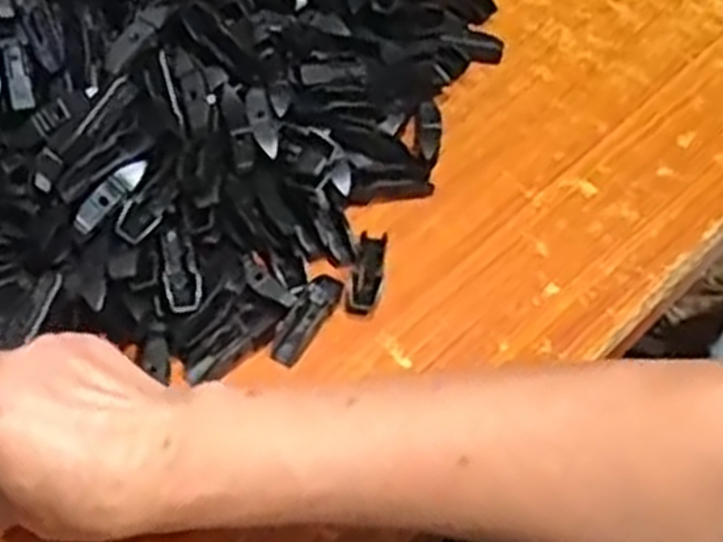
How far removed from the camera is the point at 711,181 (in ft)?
1.909

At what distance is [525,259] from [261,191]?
144 mm

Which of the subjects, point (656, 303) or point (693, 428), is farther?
point (656, 303)

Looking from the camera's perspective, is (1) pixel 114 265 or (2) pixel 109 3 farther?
(2) pixel 109 3

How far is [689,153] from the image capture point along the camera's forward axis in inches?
23.61

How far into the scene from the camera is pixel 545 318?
52.1cm

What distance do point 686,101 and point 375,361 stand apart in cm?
26.7

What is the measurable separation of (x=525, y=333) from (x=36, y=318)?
0.794ft

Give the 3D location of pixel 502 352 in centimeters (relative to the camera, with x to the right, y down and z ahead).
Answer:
(6.9, 4.1, 50.8)

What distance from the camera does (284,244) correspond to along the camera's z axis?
524 millimetres

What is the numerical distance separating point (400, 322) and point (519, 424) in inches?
6.52

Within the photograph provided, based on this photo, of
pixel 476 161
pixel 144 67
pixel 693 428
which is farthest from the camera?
pixel 476 161

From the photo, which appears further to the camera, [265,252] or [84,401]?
[265,252]

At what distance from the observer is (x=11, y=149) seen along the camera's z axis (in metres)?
0.516

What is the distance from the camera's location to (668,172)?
0.587m

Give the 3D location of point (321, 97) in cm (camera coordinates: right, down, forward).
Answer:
(-2.3, -9.8, 57.6)

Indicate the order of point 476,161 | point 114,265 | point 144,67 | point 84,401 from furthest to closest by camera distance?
point 476,161 → point 144,67 → point 114,265 → point 84,401

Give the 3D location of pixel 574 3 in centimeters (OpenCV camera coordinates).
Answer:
(13.7, -17.4, 67.9)

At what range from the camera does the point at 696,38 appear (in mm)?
660

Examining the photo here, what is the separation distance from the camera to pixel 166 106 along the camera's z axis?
1.733ft

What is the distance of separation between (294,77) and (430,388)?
10.36 inches

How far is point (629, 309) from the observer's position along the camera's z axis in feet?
1.726

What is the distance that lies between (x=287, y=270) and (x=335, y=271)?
2.6 cm
